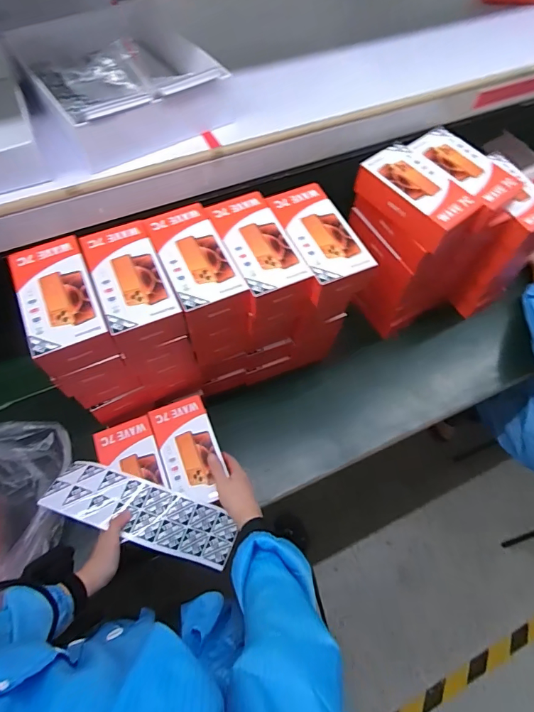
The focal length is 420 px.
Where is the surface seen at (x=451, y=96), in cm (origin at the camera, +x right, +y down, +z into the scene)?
(32.0, -44.8, 72.4)

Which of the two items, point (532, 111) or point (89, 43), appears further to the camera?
point (532, 111)

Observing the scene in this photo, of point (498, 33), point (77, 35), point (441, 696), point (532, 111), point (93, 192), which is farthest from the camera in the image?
point (532, 111)

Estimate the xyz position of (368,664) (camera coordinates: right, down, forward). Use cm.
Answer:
(30.8, 93.3, 126.5)

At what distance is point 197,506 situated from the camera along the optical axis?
2.102 feet

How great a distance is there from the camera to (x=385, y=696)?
1.187 metres

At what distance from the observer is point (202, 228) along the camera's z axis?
2.010 ft

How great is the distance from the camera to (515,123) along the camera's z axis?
1394 millimetres

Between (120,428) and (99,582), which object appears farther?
(120,428)

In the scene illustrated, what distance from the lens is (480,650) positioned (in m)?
1.253

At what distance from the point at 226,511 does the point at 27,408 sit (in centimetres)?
47.7

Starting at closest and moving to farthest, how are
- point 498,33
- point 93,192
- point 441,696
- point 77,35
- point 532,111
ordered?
point 93,192, point 77,35, point 498,33, point 441,696, point 532,111

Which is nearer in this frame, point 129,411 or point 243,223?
point 243,223

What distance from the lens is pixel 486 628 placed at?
1.295 meters

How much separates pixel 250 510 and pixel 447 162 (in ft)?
2.142

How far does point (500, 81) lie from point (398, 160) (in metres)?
0.256

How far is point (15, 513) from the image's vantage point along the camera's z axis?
2.288 feet

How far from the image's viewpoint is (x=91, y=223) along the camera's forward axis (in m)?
0.598

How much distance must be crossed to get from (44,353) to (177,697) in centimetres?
39.2

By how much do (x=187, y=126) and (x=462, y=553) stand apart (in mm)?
1575

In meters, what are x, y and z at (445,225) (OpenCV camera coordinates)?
(0.274, -0.200, 0.642)

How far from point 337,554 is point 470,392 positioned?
0.812m

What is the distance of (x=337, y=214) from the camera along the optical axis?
635 mm
